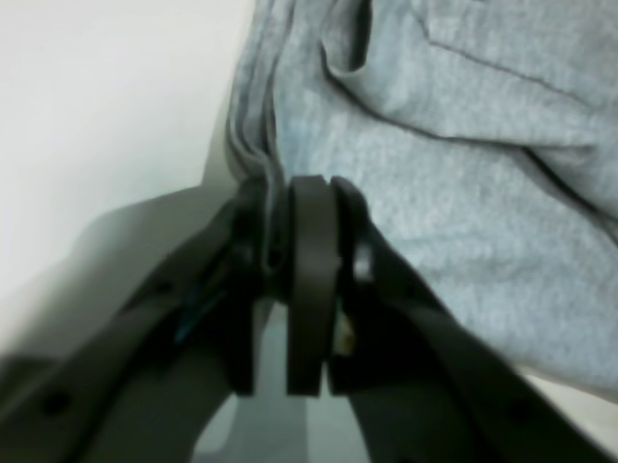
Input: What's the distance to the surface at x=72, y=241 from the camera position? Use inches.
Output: 5.1 inches
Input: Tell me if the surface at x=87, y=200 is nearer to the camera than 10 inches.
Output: yes
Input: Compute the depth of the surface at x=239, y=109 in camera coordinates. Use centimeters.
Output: 15.5 centimeters
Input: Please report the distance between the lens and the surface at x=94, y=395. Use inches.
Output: 2.5 inches
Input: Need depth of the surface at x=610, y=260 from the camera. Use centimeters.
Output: 23.3 centimeters
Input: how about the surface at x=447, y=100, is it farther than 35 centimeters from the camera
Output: no
